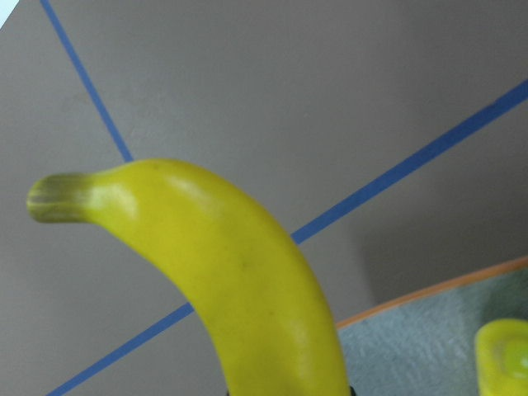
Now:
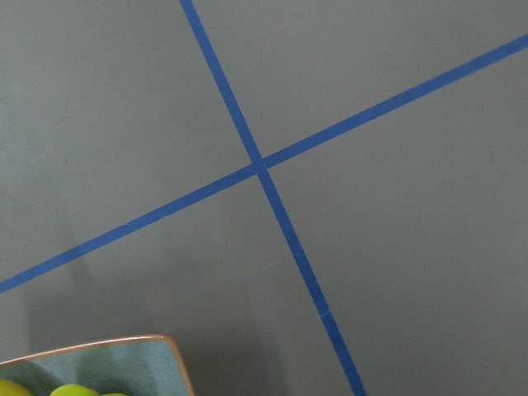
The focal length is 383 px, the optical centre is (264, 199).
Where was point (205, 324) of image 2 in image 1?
out of view
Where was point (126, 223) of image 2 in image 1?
[493, 101]
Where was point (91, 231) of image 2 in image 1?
[435, 126]
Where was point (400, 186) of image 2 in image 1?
out of view
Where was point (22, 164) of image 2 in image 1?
[317, 66]
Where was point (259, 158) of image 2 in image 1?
out of view
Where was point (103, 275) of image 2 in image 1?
[467, 181]
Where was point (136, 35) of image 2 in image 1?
out of view
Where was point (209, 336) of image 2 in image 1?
out of view
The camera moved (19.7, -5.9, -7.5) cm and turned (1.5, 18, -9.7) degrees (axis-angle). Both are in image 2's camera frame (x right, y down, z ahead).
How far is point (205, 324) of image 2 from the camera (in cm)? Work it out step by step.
Match in image 1: out of view, so can't triangulate
Estimated depth ≈ 33.9 cm
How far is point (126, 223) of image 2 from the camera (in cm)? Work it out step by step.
Match in image 1: (493, 101)
Lens distortion: small
Without the rotation = (493, 101) rotated by (-1.5, -18, 9.7) degrees = (362, 148)
Parallax in x = 362 - 126 = 236 px
Pixels from centre = 362 - 264 = 98 px
Depth = (focal length * move right - pixels from centre * move ahead) / parallax = (383 * 19.7 - 98 * (-7.5)) / 236 = (7545.1 - (-735)) / 236 = 8280.1 / 236 = 35.1 cm
